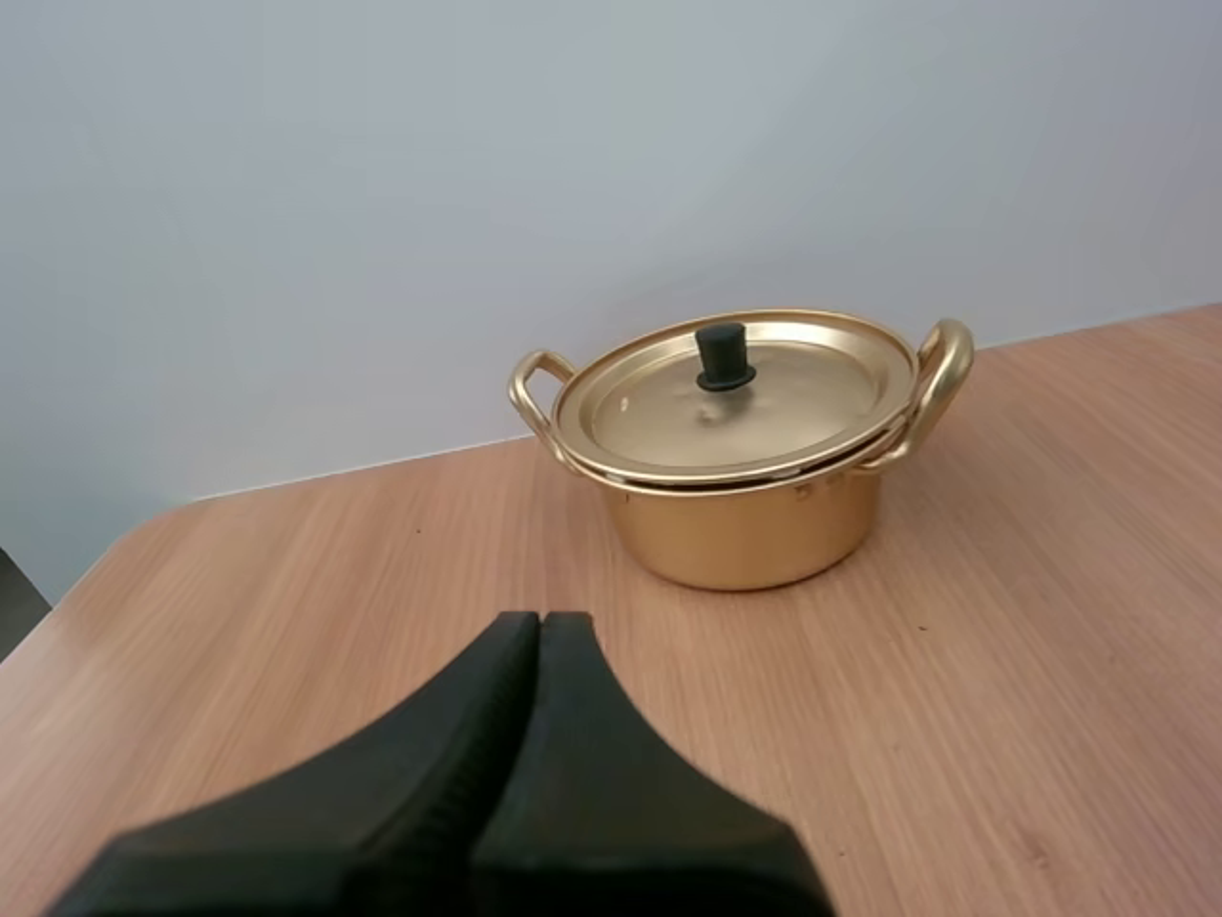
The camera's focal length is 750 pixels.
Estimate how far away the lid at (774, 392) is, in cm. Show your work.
Physical size ≈ 15.7 cm
Edges: (557, 420), (915, 375)
Apparent size = √((915 - 557)² + (420 - 375)²) = 361 px
Depth = focal length · physical size / apparent size = 750 · 15.7 / 361 = 32.6 cm
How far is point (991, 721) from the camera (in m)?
0.251
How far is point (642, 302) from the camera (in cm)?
46.4
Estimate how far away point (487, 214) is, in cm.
43.1
